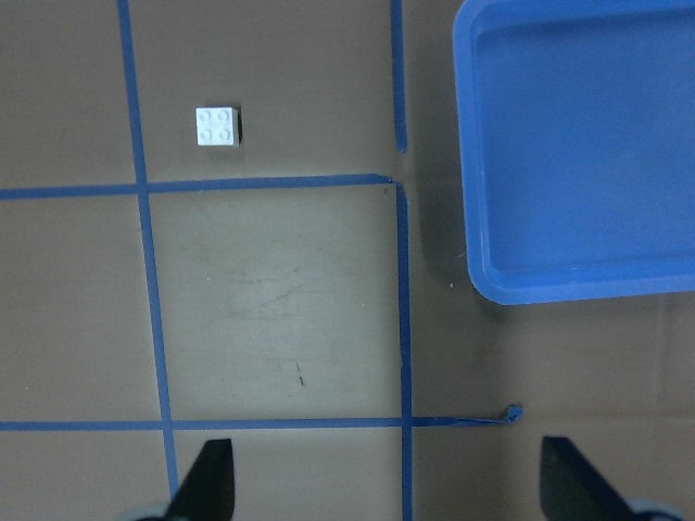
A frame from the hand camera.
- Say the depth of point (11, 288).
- About 19.4 inches.
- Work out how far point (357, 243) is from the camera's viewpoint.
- About 18.5 inches.
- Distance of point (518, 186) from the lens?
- About 17.9 inches.
